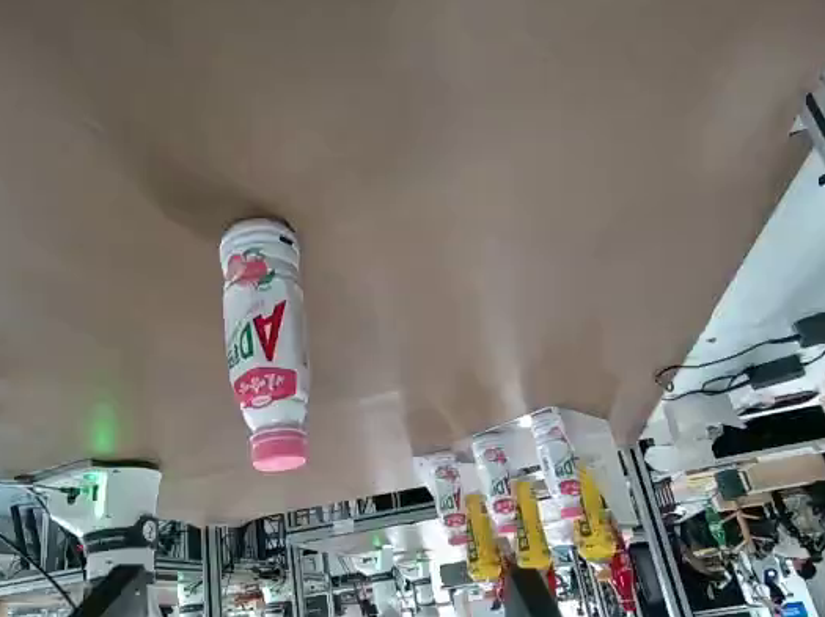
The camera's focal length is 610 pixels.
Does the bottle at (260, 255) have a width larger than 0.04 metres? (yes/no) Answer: yes
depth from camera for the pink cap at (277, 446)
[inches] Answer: 17.4 inches
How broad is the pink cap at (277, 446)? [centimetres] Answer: 4.0 centimetres
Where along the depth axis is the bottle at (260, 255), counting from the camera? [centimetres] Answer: 48.2 centimetres
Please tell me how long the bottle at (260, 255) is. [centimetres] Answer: 20.1 centimetres
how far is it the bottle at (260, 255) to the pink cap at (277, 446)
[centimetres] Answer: 15.4 centimetres
